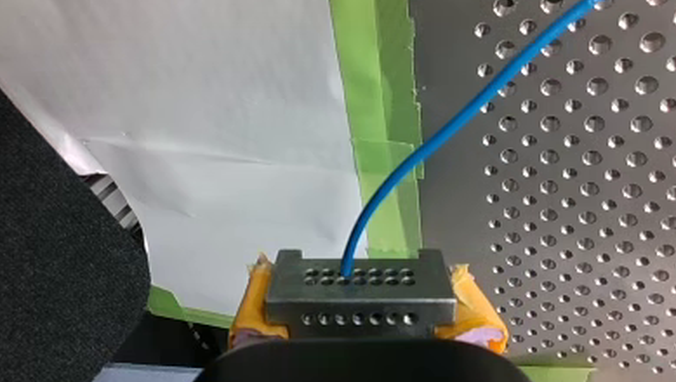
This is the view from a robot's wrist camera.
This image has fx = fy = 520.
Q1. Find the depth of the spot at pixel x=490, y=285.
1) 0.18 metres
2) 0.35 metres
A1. 2

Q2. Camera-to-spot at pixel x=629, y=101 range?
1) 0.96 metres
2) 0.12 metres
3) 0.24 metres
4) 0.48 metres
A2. 3

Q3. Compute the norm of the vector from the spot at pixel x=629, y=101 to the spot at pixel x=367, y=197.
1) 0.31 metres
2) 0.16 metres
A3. 2

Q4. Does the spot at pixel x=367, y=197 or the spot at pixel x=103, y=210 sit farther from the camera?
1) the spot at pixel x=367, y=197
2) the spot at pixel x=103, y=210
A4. 2

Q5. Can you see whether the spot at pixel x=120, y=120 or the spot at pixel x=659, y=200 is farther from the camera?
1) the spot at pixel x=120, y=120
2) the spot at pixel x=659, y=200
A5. 1

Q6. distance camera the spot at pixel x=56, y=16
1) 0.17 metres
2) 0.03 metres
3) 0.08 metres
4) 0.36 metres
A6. 4

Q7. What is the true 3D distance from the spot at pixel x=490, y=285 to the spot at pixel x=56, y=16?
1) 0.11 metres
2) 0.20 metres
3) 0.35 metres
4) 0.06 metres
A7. 3

